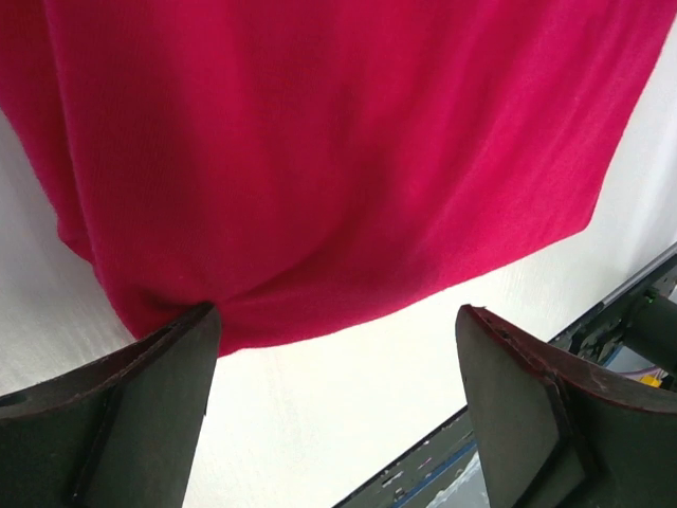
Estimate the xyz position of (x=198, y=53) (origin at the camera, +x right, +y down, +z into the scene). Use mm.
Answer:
(-32, -46, 105)

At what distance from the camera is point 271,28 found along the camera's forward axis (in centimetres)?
11.2

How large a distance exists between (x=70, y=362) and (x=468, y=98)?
0.496ft

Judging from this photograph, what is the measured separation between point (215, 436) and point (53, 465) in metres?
0.135

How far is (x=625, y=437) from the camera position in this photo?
59 millimetres

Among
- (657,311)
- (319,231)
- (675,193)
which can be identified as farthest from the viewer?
(657,311)

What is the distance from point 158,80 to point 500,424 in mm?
111

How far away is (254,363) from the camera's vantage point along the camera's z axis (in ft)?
0.589

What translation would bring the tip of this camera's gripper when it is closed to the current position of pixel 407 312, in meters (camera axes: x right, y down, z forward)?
(0.033, 0.010, 0.076)

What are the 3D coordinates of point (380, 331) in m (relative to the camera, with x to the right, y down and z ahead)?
(0.020, 0.037, 0.220)

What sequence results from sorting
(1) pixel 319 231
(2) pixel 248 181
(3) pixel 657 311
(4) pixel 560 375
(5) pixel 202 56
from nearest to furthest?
(4) pixel 560 375
(5) pixel 202 56
(2) pixel 248 181
(1) pixel 319 231
(3) pixel 657 311

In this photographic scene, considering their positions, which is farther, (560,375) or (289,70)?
(289,70)

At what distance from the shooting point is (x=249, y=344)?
161 mm

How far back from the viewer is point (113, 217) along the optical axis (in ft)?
0.371

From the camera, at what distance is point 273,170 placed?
13.3 cm

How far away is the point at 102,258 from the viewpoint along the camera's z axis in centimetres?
11.5

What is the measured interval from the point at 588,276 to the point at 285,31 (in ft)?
1.080

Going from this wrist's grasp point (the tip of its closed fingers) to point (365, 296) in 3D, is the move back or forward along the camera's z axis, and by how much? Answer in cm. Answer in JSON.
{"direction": "forward", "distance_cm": 2.4}

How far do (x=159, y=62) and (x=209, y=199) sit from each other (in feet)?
0.118

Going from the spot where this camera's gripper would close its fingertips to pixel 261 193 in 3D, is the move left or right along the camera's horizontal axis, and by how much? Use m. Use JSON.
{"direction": "left", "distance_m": 0.024}

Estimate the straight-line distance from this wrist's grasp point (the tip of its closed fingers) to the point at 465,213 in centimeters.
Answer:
7.4

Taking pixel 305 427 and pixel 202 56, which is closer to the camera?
pixel 202 56

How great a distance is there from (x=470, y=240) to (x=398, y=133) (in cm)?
7.4

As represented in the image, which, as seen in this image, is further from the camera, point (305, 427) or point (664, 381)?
point (664, 381)

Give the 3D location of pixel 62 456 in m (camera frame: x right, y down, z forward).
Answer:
(-0.039, 0.028, 0.065)

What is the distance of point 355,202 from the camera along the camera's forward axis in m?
0.153

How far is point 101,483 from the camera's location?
7.5 centimetres
